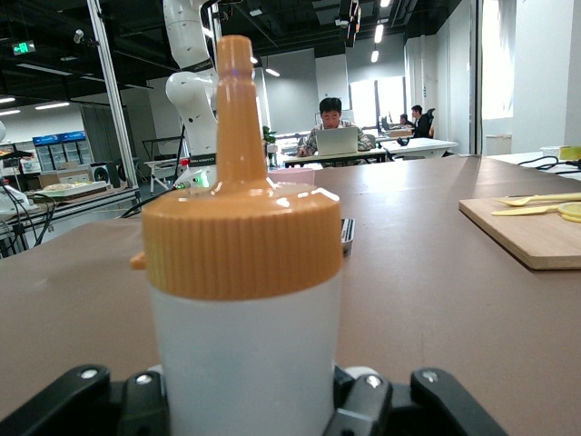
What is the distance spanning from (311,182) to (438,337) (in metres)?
0.317

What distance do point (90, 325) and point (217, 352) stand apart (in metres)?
0.365

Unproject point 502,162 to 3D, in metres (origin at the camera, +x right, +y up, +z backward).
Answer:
(0.774, 0.213, -1.288)

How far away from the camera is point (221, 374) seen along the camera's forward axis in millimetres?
79

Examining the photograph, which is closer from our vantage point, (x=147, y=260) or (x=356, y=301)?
(x=147, y=260)

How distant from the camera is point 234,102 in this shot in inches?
3.53

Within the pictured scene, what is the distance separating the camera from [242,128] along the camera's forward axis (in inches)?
3.54

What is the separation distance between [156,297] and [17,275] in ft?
2.109

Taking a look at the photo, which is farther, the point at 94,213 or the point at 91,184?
the point at 91,184

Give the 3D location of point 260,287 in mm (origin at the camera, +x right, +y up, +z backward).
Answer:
(-7, -14, -75)

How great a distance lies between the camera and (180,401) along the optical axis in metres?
0.085

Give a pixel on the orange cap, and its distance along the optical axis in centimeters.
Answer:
[238, 227], 7.2 centimeters

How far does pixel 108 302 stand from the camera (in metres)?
0.425

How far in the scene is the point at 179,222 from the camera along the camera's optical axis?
0.074m

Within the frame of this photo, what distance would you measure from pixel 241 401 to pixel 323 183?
115.3 cm

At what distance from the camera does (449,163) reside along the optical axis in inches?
56.03

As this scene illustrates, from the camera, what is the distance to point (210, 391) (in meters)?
0.080

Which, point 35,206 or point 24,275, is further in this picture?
point 35,206
